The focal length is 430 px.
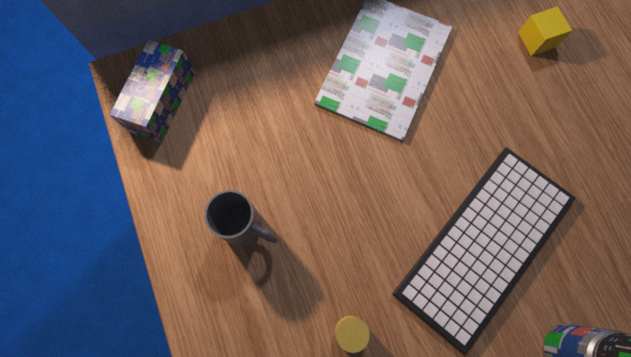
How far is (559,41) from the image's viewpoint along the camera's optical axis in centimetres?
72.8

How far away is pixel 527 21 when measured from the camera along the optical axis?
0.724 metres

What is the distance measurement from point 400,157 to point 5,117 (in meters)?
1.473

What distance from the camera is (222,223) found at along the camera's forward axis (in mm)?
667

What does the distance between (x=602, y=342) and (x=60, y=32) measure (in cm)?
183.4

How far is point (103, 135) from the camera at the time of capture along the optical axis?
4.852 feet

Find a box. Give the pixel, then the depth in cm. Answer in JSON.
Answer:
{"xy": [153, 91], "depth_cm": 65.4}

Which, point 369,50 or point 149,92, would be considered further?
point 369,50

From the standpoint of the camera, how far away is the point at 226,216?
0.670 m

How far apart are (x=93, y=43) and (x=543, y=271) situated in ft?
2.828

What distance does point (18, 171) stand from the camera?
1.446 meters

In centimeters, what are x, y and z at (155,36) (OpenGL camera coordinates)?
(-31.2, 27.6, -83.0)

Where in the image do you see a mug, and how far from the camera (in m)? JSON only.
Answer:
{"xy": [234, 219], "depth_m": 0.668}

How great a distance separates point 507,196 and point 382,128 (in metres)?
0.223

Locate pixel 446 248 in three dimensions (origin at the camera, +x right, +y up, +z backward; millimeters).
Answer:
(198, -106, -646)

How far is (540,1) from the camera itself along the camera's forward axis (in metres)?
0.775

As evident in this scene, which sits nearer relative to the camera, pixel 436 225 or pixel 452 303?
pixel 452 303

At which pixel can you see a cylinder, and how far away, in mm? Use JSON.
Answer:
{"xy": [352, 334], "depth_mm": 592}

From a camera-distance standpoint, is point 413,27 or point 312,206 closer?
point 312,206

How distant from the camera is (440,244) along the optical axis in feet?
2.126

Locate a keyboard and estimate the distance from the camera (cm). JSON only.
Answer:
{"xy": [484, 249], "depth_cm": 64.6}
